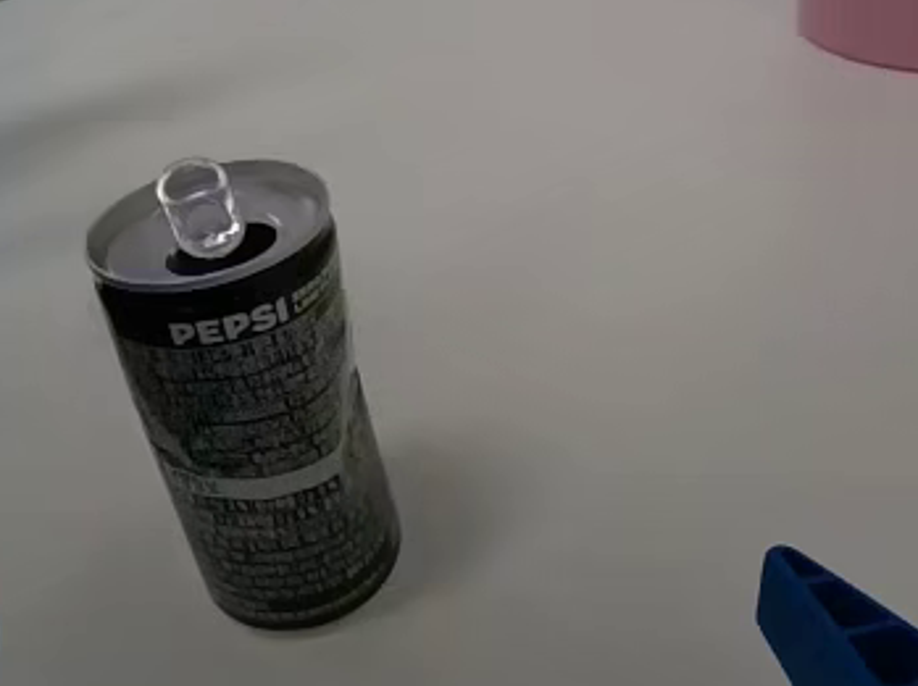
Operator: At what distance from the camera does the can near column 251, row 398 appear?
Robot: around 20.8 centimetres
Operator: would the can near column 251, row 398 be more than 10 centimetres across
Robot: no
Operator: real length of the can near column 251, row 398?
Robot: around 11.3 centimetres
